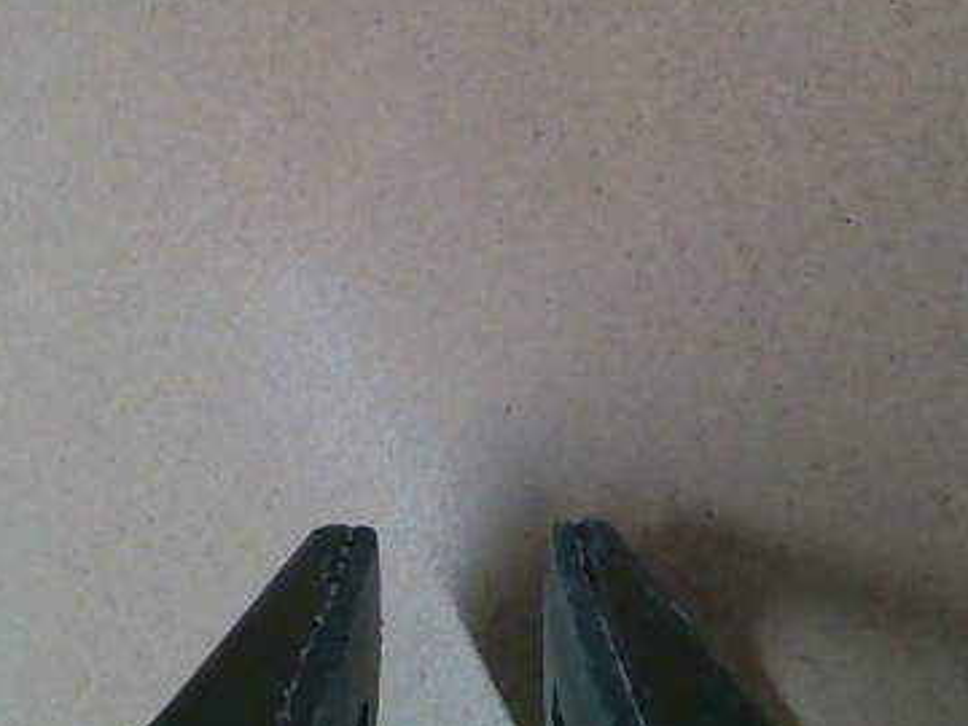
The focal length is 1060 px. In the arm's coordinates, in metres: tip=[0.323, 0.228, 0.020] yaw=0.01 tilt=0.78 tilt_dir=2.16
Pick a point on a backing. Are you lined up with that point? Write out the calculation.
Backing: at (541, 65)
Where the gripper would land, going straight down: (531, 567)
Offset right in the picture ≈ 0.003 m
Offset up in the picture ≈ 0.053 m
Picture right, in the arm's axes = (cos(yaw), sin(yaw)) = (cos(0.01), sin(0.01)) = (1.000, 0.010)
Picture up, in the arm's axes = (-sin(yaw), cos(yaw)) = (-0.010, 1.000)
Move = offset right × picture right + offset up × picture up = 0.003 × (1.000, 0.010) + 0.053 × (-0.010, 1.000) = (0.002, 0.053) m
New position = tip + move = (0.323, 0.228) + (0.002, 0.053) = (0.325, 0.281) m
Length of the move = √(0.002² + 0.053²) = 0.053 m
Lined up (within 0.02 m)? 0.053 ≥ 0.02, so no
